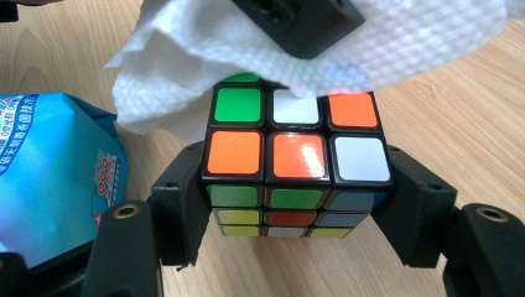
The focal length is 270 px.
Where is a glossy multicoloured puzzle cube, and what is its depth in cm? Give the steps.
Pixel: (297, 181)
Endpoints: (203, 154), (388, 158)
Size in pixels = √((388 - 203)² + (158 - 154)²) = 185 px
Real size ≈ 4.8 cm
Distance from the camera = focal length · real size / size in pixels = 270 · 4.8 / 185 = 7.0 cm
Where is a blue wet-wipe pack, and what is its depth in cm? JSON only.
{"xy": [65, 159], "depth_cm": 11.0}
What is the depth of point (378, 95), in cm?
21.4
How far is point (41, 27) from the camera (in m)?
0.248
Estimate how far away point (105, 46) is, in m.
0.237
